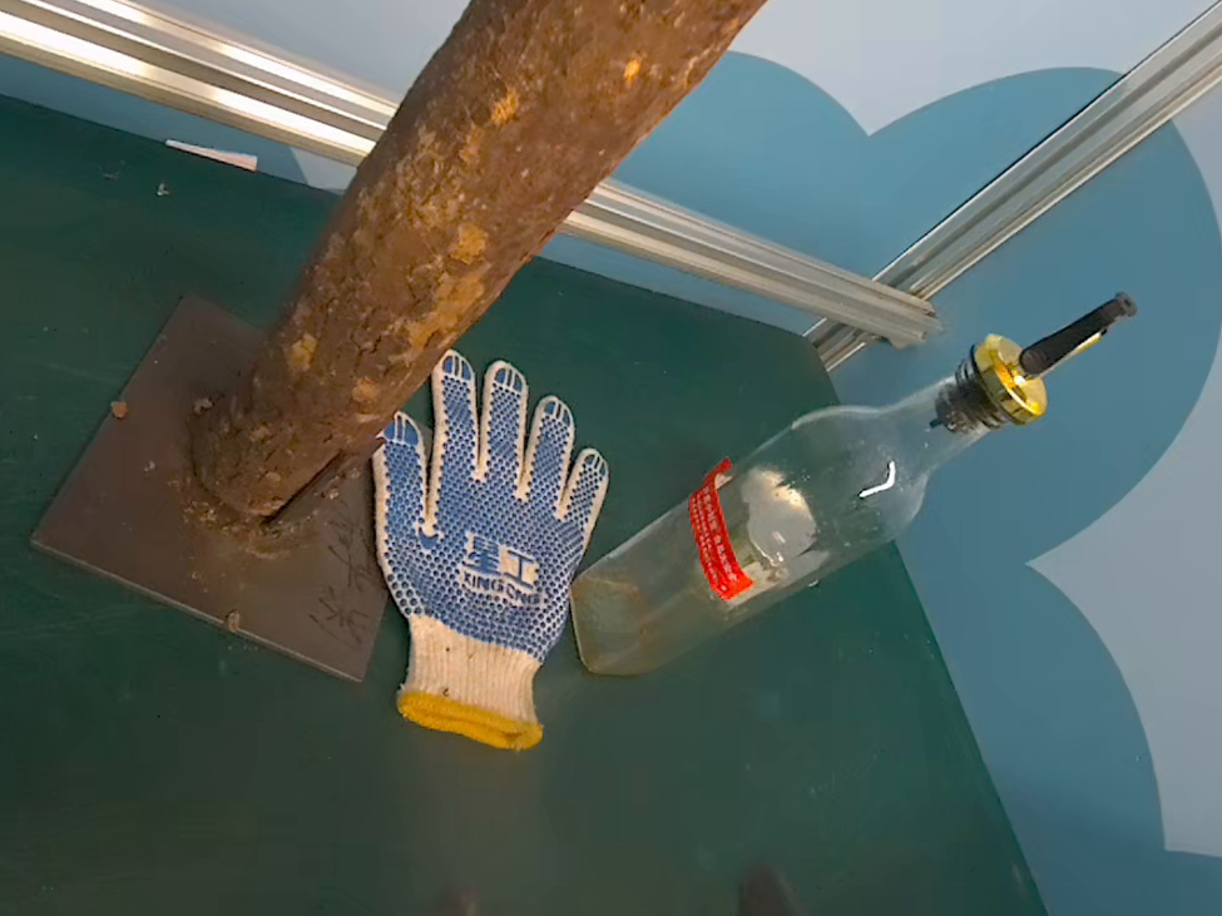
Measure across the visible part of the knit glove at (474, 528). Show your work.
Real span ~ 20.2 cm
Endpoints: (423, 725), (516, 371)
Apparent span = sqrt((516 - 423)**2 + (725 - 371)**2) = 366 px
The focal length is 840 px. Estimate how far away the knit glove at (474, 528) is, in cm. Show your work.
Depth = focal length * real span / apparent span = 840 * 20.2 / 366 = 46.4 cm
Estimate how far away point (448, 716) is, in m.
0.38
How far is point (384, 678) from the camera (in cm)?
38.2
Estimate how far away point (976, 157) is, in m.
0.67
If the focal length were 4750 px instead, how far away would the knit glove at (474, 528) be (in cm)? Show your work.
Depth = focal length * real span / apparent span = 4750 * 20.2 / 366 = 262.2 cm
